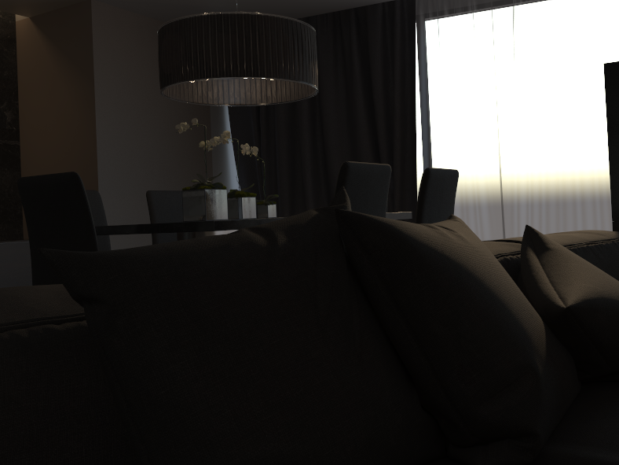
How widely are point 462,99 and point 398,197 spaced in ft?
3.26

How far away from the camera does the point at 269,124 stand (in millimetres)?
6548

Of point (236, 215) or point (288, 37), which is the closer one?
point (288, 37)

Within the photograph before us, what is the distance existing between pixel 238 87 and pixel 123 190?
247 centimetres

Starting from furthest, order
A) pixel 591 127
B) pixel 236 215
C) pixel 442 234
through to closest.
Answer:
pixel 591 127, pixel 236 215, pixel 442 234

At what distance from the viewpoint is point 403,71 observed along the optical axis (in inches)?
230

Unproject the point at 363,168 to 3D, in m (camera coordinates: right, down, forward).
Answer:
(0.21, -0.25, 2.71)

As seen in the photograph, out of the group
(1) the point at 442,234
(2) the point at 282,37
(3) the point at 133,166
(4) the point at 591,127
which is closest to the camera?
(1) the point at 442,234

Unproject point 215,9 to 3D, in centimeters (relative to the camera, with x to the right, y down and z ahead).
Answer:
(-77, -184, 575)

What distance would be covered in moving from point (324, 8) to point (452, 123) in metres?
1.45

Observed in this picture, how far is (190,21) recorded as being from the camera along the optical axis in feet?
10.7

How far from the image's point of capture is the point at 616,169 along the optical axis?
2.40 meters

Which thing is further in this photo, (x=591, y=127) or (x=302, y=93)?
(x=591, y=127)

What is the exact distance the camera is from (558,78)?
532cm

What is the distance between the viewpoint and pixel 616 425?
94 cm

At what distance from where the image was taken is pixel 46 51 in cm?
577

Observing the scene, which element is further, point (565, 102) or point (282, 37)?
point (565, 102)

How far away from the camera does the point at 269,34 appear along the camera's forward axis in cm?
324

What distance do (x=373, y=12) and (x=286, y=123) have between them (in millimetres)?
1283

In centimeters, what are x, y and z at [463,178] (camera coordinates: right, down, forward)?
(131, -46, 579)

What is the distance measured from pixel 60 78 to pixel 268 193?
1.98 m

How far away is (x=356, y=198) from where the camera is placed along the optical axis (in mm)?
2716

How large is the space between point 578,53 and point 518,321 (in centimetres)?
484
